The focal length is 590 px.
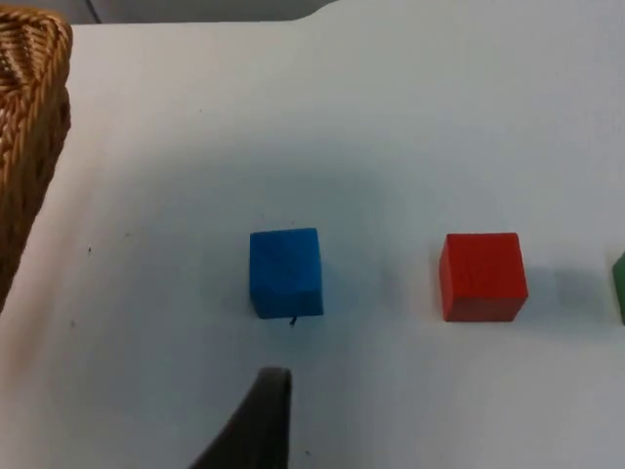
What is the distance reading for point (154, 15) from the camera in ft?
2.153

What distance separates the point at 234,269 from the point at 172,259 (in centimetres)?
5.1

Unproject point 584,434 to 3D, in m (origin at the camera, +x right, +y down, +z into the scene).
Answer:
(0.175, 0.118, 0.387)

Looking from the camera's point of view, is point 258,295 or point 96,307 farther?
point 96,307

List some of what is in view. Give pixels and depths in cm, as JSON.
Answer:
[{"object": "red cube", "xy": [483, 276], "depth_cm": 39.1}, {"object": "blue cube", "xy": [285, 273], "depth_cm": 40.4}]

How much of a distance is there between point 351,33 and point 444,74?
0.101 metres

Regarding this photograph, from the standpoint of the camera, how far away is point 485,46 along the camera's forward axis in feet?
1.807

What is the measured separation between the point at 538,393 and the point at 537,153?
19.9 cm

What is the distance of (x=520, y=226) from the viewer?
0.462m

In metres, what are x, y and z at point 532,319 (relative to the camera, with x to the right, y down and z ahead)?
(0.157, 0.048, 0.426)

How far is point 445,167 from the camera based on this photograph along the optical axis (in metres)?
0.492

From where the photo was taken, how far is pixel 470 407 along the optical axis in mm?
400

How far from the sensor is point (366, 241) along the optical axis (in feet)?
1.527

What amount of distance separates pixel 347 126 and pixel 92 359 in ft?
0.919

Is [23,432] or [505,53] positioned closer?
[23,432]

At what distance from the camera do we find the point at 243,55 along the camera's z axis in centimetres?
56.7

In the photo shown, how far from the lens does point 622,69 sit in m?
0.526

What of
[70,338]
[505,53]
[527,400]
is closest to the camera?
[527,400]
